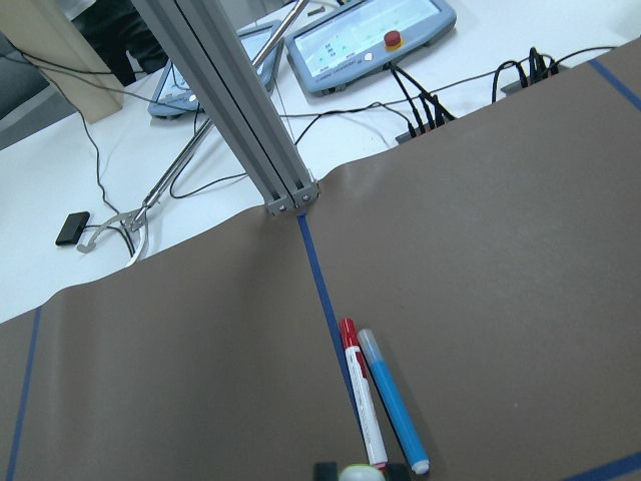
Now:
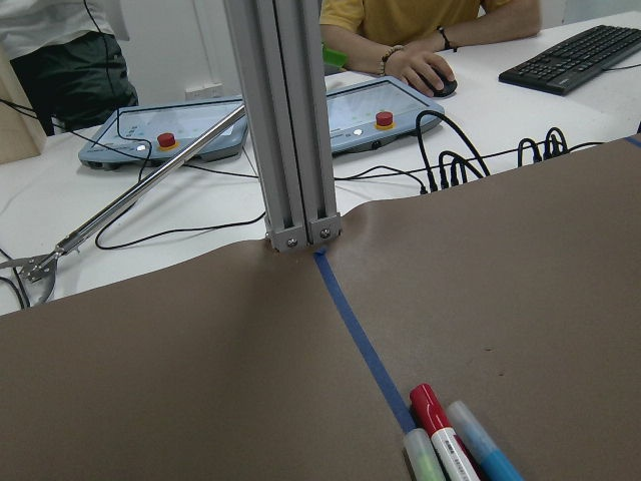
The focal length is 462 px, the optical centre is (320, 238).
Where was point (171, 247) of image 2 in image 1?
[222, 191]
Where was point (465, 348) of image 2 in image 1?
[385, 289]
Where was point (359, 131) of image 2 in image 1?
[369, 56]
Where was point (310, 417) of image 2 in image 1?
[283, 338]
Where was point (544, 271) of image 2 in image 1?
[461, 222]
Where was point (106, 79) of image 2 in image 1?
hidden
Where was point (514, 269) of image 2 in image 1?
[439, 221]
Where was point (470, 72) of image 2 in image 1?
out of view
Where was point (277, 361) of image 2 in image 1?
[268, 301]
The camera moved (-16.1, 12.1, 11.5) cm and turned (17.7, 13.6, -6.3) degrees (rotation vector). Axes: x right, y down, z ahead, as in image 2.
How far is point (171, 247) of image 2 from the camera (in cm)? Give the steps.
Match in image 1: (222, 191)
Lens distortion: small
With the camera's turn undone = (222, 191) rotated by (-17.7, -13.6, 6.3) degrees = (94, 320)
Parallax in x = 94 − 171 = -77 px
Pixels from centre = 94 − 320 = -226 px
Depth = (focal length × move right − pixels from centre × move ahead) ÷ parallax = (462 × (-16.1) − (-226) × 11.5) ÷ (-77) = (-7438.2 − (-2599)) ÷ (-77) = -4839.2 ÷ (-77) = 62.8 cm
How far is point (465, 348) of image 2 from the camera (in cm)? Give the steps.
Match in image 1: (385, 289)
Lens distortion: small
With the camera's turn undone = (385, 289) rotated by (-17.7, -13.6, 6.3) degrees = (260, 445)
Parallax in x = 260 − 465 = -205 px
Pixels from centre = 260 − 320 = -60 px
Depth = (focal length × move right − pixels from centre × move ahead) ÷ parallax = (462 × (-16.1) − (-60) × 11.5) ÷ (-205) = (-7438.2 − (-690)) ÷ (-205) = -6748.2 ÷ (-205) = 32.9 cm
